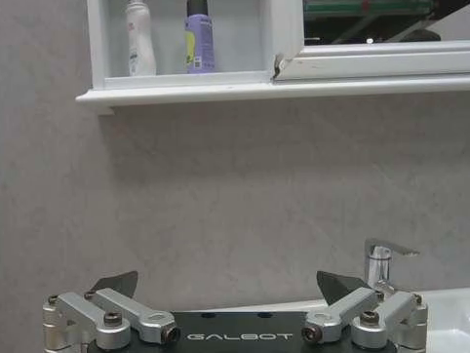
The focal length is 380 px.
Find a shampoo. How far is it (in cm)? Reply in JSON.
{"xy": [199, 37], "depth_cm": 59.7}
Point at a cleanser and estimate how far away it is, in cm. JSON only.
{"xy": [138, 33], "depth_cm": 60.9}
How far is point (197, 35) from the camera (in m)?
0.597
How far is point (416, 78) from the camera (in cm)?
59.5
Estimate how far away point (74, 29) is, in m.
0.677
